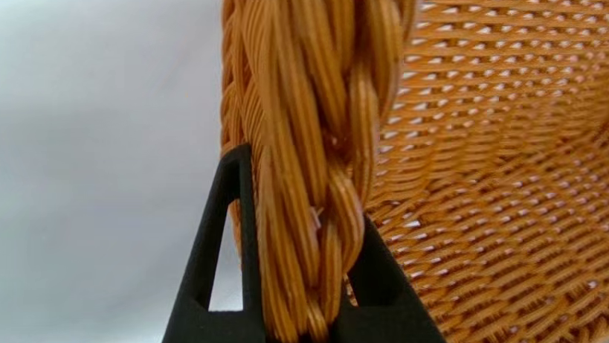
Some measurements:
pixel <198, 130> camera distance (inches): 10.0
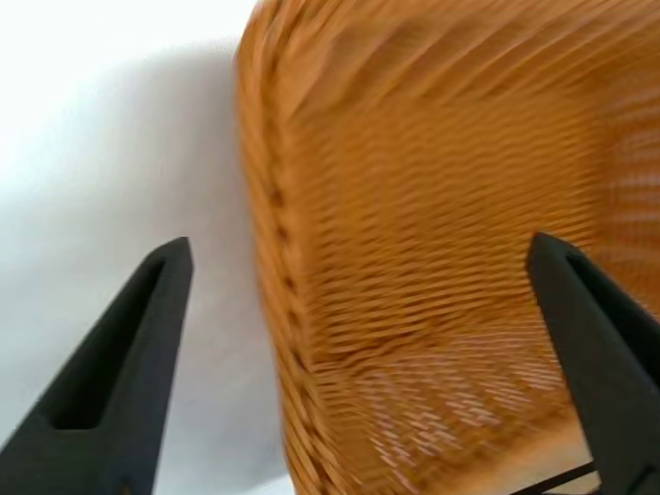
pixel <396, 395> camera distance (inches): 10.7
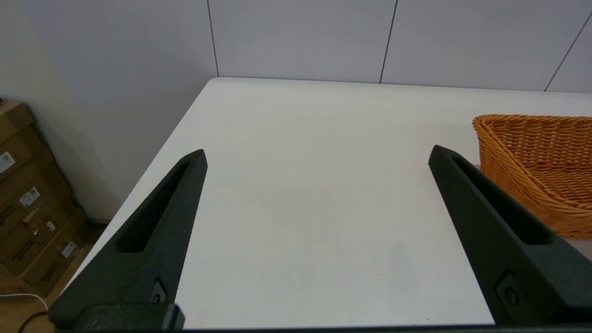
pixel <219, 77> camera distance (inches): 26.1
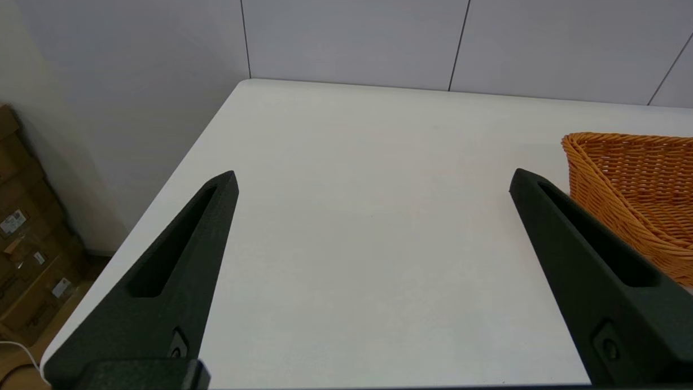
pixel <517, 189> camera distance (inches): 4.7
